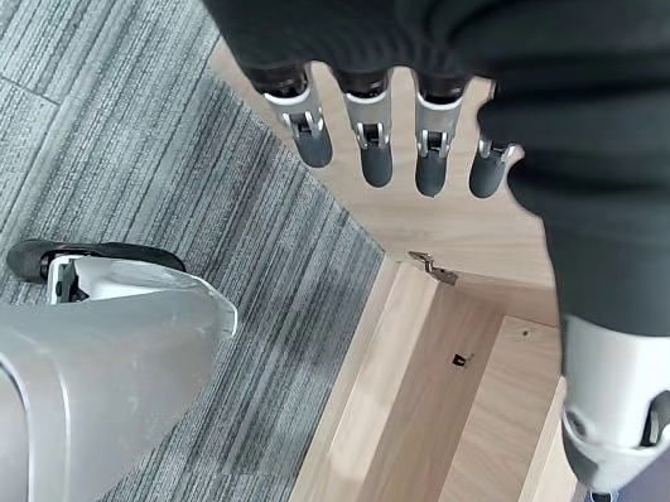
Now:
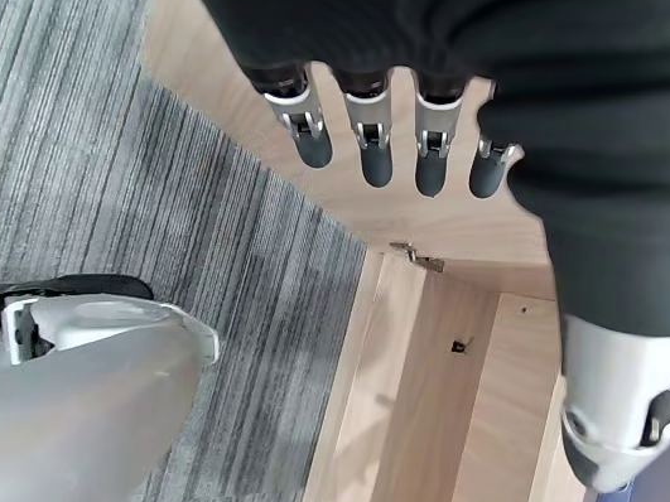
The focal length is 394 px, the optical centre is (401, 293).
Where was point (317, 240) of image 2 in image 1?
[340, 241]
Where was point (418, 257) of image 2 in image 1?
[434, 268]
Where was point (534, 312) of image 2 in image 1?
[535, 335]
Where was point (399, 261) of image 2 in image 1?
[414, 270]
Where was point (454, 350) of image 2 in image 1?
[455, 362]
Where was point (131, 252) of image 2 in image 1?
[172, 229]
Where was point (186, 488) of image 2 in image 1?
[186, 460]
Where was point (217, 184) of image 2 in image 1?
[258, 178]
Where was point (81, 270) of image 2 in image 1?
[124, 239]
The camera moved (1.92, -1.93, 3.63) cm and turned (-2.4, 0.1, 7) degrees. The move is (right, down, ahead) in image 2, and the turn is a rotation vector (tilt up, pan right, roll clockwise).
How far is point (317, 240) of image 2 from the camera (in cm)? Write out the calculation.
In image 1: (340, 241)
Lens distortion: small
With the camera's turn undone = (340, 241) rotated by (2.4, -0.1, -7) degrees = (332, 232)
Shift in x = 332 − 317 = 15 px
Pixels from centre = 332 − 401 = -69 px
Depth = (focal length × move right − pixels from centre × move ahead) / shift = (394 × 1.92 − (-69) × 3.63) / 15 = (756.48 − (-250.47)) / 15 = 1006.95 / 15 = 67.1 cm
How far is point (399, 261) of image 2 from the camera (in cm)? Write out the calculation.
In image 1: (414, 270)
Lens distortion: small
With the camera's turn undone = (414, 270) rotated by (2.4, -0.1, -7) degrees = (409, 252)
Shift in x = 409 − 399 = 10 px
Pixels from centre = 409 − 401 = 8 px
Depth = (focal length × move right − pixels from centre × move ahead) / shift = (394 × 1.92 − 8 × 3.63) / 10 = (756.48 − 29.04) / 10 = 727.44 / 10 = 72.7 cm
